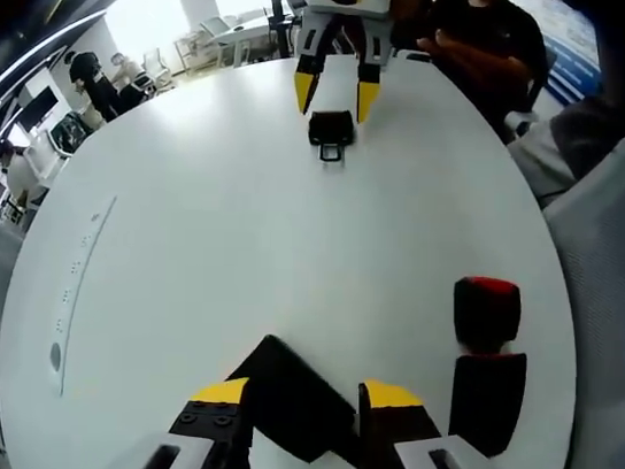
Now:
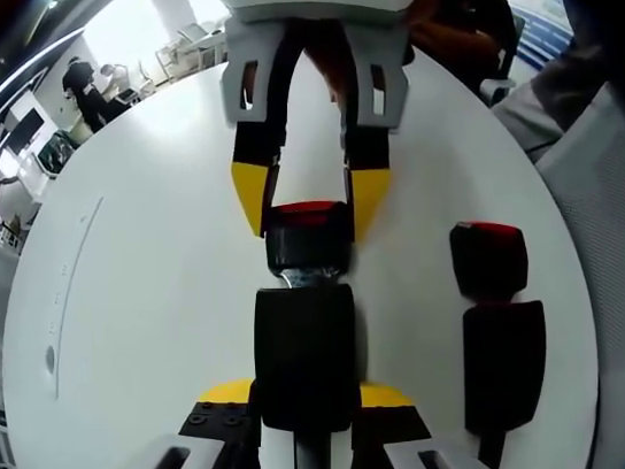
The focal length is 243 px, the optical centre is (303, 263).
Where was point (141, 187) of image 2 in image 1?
[159, 190]
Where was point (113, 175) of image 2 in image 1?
[128, 169]
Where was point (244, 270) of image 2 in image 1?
[262, 296]
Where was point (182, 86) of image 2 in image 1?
[204, 82]
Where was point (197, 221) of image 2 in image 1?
[216, 238]
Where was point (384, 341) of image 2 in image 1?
[384, 375]
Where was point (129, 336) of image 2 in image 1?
[142, 342]
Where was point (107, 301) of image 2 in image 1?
[119, 303]
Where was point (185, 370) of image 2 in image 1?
[199, 382]
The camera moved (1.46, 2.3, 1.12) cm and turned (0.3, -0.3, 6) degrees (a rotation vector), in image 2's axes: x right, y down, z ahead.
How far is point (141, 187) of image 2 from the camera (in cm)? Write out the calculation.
In image 1: (159, 190)
Lens distortion: too large to triangulate
Depth by eye ≈ 23.7 cm
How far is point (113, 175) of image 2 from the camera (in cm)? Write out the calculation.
In image 1: (128, 169)
Lens distortion: too large to triangulate
Depth by eye ≈ 28.1 cm
